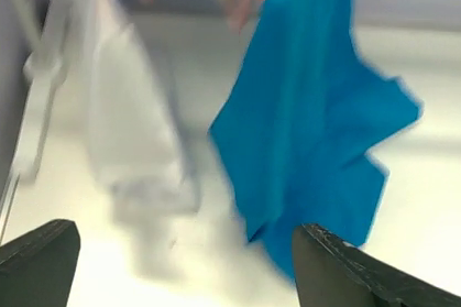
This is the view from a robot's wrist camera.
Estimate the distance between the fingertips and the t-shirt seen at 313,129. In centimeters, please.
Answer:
42.4 centimeters.
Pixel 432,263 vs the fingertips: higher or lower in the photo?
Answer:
Lower.
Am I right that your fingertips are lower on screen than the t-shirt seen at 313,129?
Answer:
Yes.
